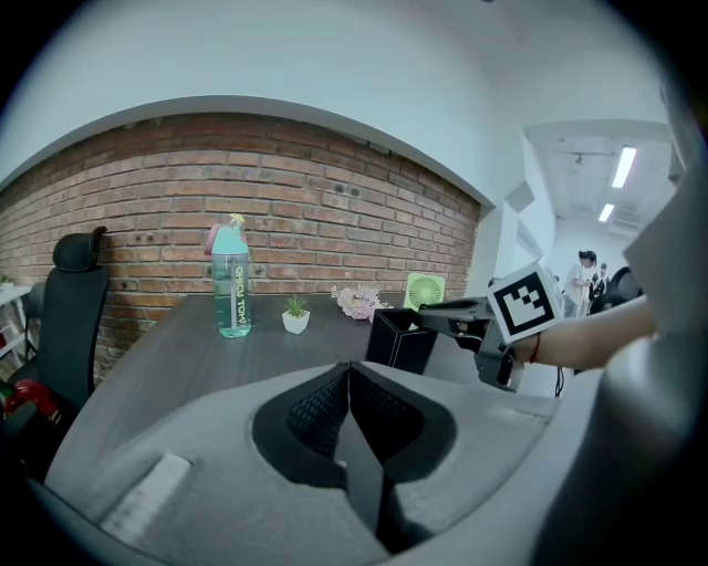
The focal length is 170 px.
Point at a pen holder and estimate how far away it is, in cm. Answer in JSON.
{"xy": [396, 346], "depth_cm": 24.8}
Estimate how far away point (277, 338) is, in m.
0.369
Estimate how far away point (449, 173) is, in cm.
71.1
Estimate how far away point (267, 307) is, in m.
0.515
